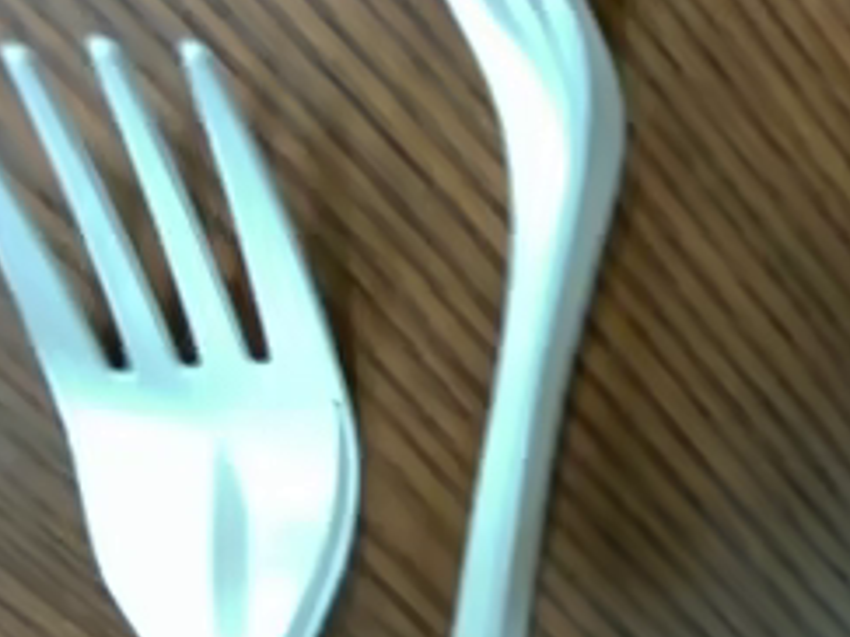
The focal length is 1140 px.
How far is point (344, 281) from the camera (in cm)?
10.5
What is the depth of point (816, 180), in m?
0.10
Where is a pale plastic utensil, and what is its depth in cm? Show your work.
Pixel: (215, 439)
Endpoints: (99, 561), (358, 466)
Apparent size = √((358 − 99)² + (561 − 466)²) = 276 px
Physical size ≈ 2.8 cm
Depth = focal length × physical size / apparent size = 1140 × 2.8 / 276 = 11.6 cm
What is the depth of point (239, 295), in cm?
10.4
